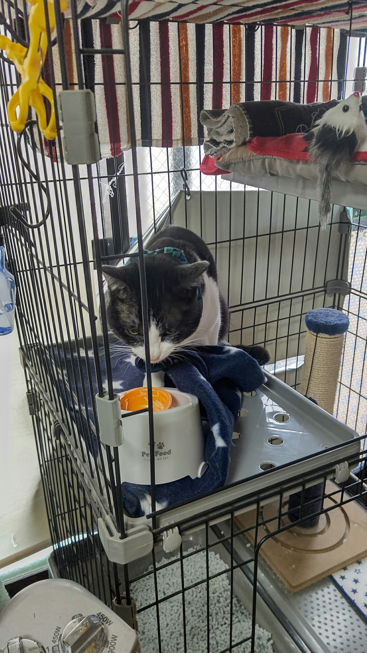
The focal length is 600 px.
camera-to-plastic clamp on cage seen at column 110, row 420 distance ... 704 millimetres
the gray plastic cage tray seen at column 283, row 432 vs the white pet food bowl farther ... the gray plastic cage tray
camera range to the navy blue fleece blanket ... 939 millimetres
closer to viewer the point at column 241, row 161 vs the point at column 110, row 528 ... the point at column 110, row 528
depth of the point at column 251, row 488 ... 907 millimetres
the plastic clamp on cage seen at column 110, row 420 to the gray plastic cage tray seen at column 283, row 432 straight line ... 462 millimetres
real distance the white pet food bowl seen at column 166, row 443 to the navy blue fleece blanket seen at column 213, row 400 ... 112 millimetres
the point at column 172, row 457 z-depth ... 887 millimetres
